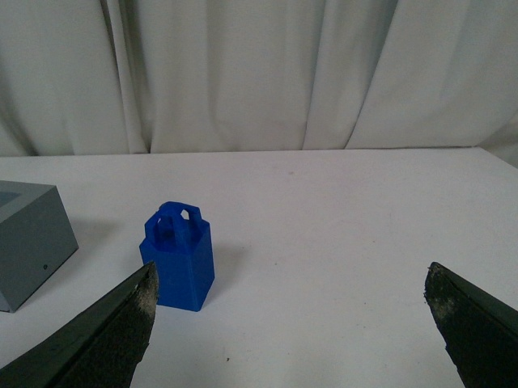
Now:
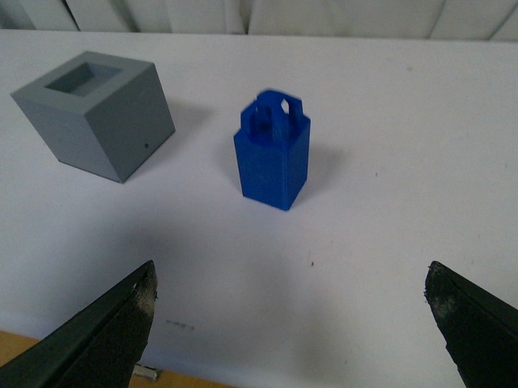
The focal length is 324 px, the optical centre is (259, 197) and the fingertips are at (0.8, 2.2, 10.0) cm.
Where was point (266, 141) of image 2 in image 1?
[170, 247]
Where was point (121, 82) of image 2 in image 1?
[19, 206]
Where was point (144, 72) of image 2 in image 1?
[45, 194]
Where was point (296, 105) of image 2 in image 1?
[195, 212]
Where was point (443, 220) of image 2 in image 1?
[335, 294]
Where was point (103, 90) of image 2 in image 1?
out of view
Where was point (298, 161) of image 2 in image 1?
[203, 261]
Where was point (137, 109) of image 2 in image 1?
[36, 230]
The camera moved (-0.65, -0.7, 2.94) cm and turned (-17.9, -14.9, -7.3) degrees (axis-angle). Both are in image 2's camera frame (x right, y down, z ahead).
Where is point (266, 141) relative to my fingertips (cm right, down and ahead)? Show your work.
Same point in image 1: (170, 247)
Lens distortion: small
Corrected for the turn = (170, 247) rotated by (17.9, 14.9, 7.3) degrees = (258, 139)
Shift in x = 258 - 266 = -8 px, too small to triangulate
Depth by eye ~ 23.7 cm
Right of the camera = (x - centre x) * depth / focal length = (266 - 259) * 23.7 / 324 = 0.5 cm
Down from the camera = (y - centre y) * depth / focal length = (141 - 197) * 23.7 / 324 = -4.1 cm
Offset = (right, down, depth) - fingertips = (0.5, -4.1, 23.7) - (0.8, 2.2, 10.0) = (-0.3, -6.3, 13.7) cm
Between the fingers? no
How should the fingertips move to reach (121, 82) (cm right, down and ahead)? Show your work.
Same point in image 1: (19, 206)
Lens distortion: small
Corrected for the turn = (19, 206) rotated by (17.9, 14.9, 7.3) degrees = (129, 85)
Shift in x = 129 - 121 = 8 px, too small to triangulate
Depth by eye ~ 28.2 cm
Right of the camera = (x - centre x) * depth / focal length = (121 - 259) * 28.2 / 324 = -12.0 cm
Down from the camera = (y - centre y) * depth / focal length = (82 - 197) * 28.2 / 324 = -10.0 cm
Offset = (right, down, depth) - fingertips = (-12.0, -10.0, 28.2) - (0.8, 2.2, 10.0) = (-12.8, -12.2, 18.2) cm
Between the fingers? no
